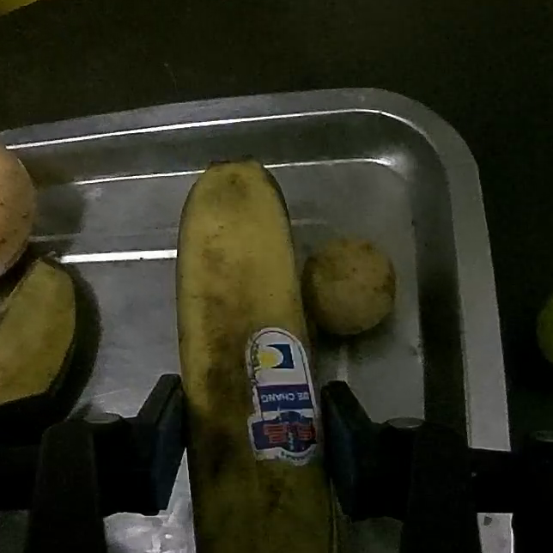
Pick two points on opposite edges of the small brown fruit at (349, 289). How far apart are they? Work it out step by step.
Physical span ≈ 2.7 cm
Endpoints: (349, 238), (349, 338)
Span in the image = 338 − 238 = 100 px
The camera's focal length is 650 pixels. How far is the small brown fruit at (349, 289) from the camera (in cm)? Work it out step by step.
Distance = focal length × physical span / span in the image = 650 × 2.7 / 100 = 17.6 cm
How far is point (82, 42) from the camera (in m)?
0.288
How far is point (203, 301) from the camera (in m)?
0.144
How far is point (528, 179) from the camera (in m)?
0.205
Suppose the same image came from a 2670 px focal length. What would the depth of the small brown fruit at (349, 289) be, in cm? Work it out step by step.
Distance = focal length × physical span / span in the image = 2670 × 2.7 / 100 = 72.1 cm
